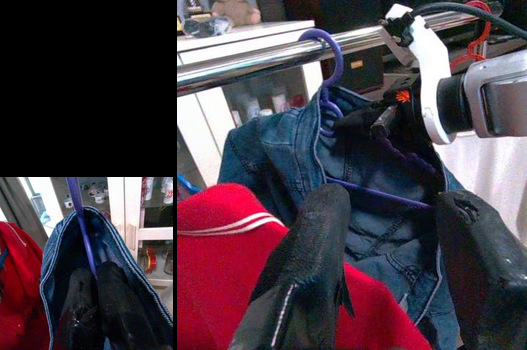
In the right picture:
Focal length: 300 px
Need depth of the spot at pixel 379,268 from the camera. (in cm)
roughly 26.4cm

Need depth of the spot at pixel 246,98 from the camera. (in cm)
roughly 90.5cm

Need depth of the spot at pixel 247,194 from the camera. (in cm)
roughly 20.8cm

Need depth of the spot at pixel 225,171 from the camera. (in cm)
roughly 33.5cm

